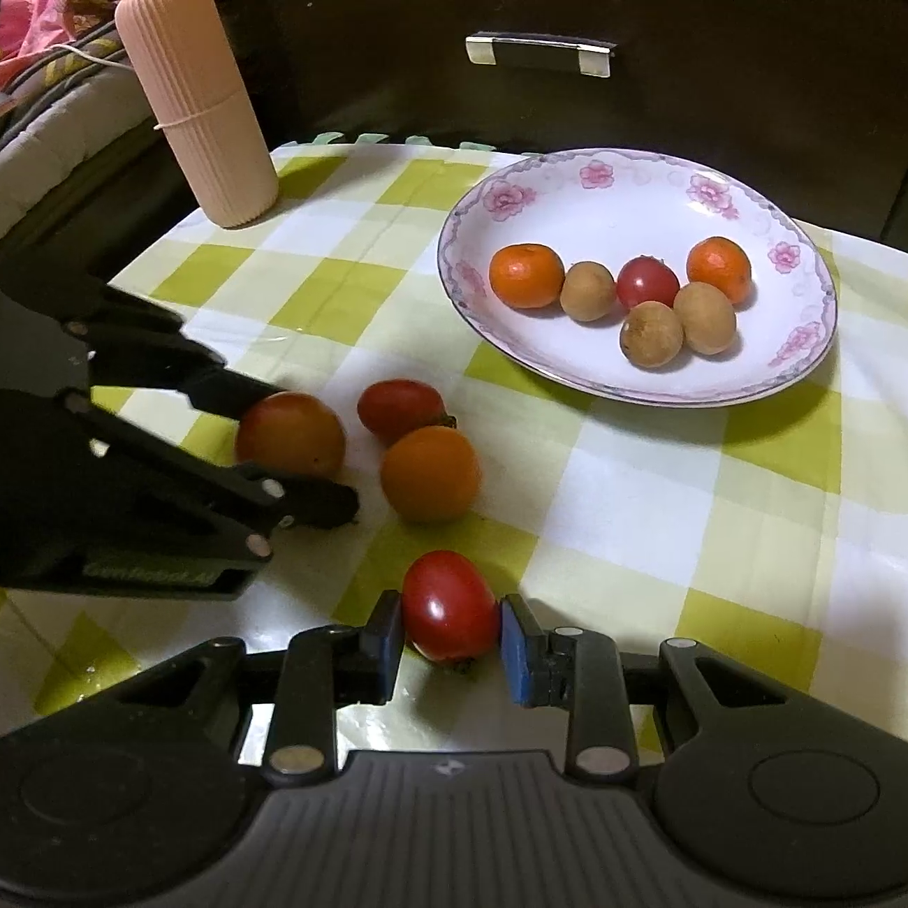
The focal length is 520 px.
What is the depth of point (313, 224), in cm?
29.1
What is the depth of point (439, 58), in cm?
26.1
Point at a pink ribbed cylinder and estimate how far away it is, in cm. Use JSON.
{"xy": [200, 112], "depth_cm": 22.0}
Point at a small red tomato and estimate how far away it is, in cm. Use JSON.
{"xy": [448, 604], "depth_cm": 13.2}
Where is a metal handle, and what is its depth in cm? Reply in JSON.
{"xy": [538, 52], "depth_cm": 21.8}
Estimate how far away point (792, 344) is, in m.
0.176
